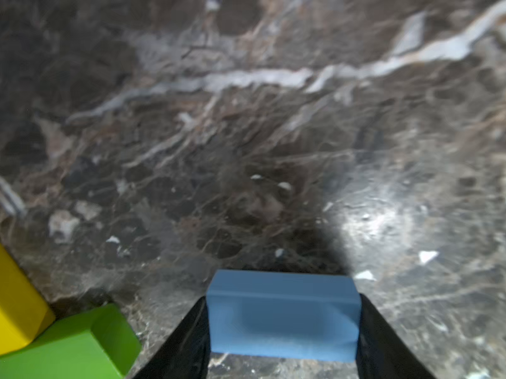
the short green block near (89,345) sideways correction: 8 cm left
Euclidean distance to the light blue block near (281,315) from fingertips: 2 cm
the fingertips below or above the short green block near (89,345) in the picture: above
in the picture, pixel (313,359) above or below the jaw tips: below
